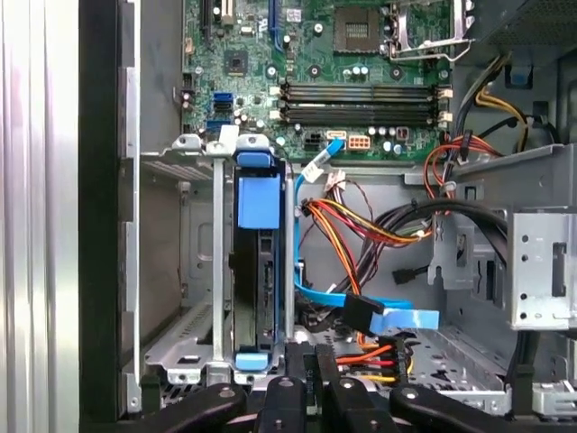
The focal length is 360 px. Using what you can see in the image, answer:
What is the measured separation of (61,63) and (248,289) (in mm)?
314

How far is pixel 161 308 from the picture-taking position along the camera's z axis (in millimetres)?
270

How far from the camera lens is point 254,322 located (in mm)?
192

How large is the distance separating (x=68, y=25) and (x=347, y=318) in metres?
0.382

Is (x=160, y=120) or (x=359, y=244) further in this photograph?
(x=359, y=244)

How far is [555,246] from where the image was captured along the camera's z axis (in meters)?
0.185

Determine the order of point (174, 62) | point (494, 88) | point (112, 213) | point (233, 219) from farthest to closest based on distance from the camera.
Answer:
point (494, 88) → point (174, 62) → point (233, 219) → point (112, 213)

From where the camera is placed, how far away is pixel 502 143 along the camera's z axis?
34.0 centimetres

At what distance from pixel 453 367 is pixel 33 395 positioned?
38.5 cm

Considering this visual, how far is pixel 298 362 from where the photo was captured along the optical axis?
0.134 m

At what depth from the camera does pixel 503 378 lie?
0.225m

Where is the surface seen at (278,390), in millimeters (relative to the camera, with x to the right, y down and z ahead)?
(-3, 51, 107)

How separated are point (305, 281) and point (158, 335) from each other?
13.1 cm

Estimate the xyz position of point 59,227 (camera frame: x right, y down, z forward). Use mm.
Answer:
(-225, 6, 346)

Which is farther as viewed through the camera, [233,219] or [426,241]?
[426,241]

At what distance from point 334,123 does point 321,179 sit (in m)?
0.053

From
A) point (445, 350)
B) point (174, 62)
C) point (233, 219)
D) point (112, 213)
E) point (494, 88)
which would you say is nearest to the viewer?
point (112, 213)

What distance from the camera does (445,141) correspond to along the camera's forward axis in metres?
0.318

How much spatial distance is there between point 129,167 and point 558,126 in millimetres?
378

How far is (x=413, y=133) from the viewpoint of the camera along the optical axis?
329mm

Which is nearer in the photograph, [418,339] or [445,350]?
[445,350]

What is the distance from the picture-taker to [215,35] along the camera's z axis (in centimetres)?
32.5

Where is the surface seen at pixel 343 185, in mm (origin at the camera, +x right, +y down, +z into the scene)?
(50, -33, 323)
